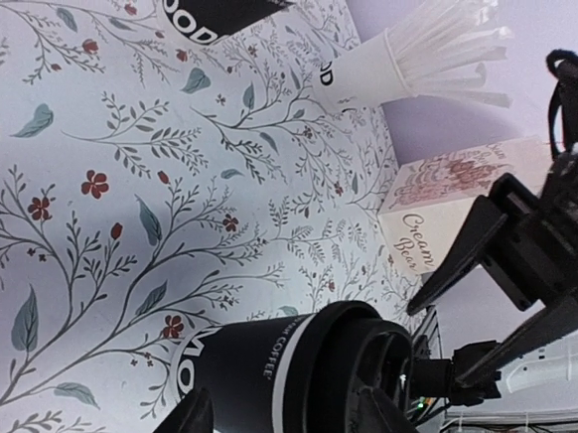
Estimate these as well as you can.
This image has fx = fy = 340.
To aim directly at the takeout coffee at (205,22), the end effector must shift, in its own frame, up.
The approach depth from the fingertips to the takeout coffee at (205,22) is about 18.6 cm.
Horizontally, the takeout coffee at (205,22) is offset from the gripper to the left.
